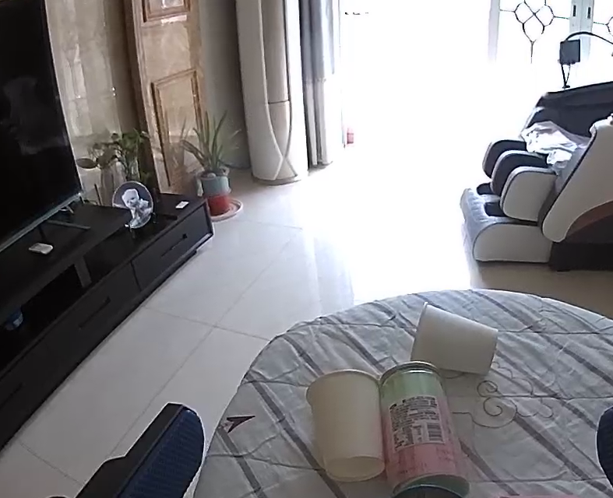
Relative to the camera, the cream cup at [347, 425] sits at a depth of 0.40 meters.
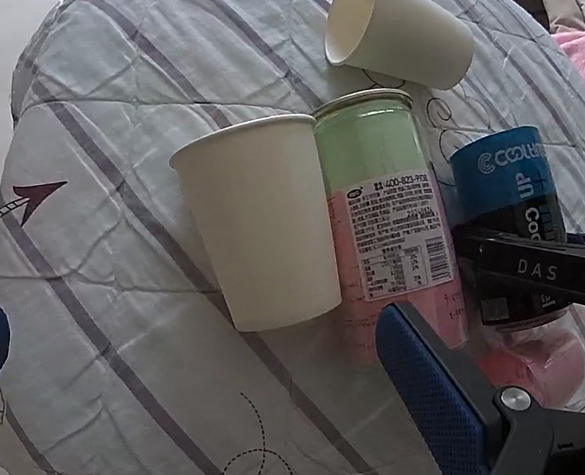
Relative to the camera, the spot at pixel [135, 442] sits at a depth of 0.20 meters.
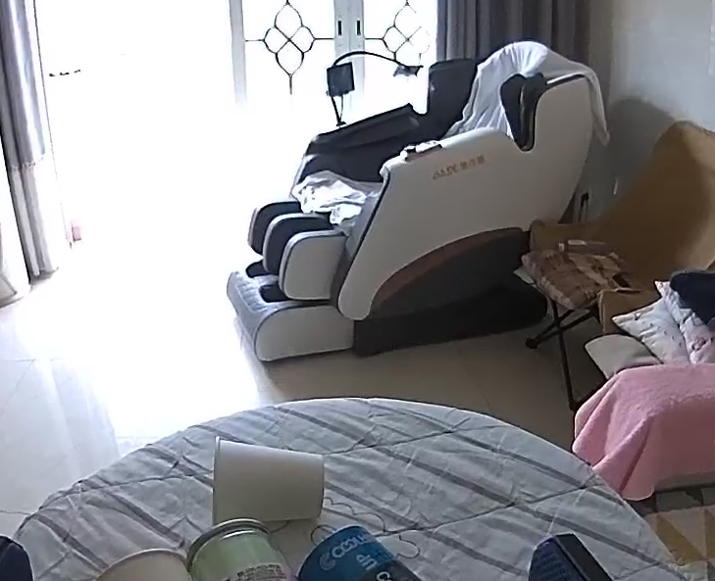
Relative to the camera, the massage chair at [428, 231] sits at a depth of 1.89 meters.
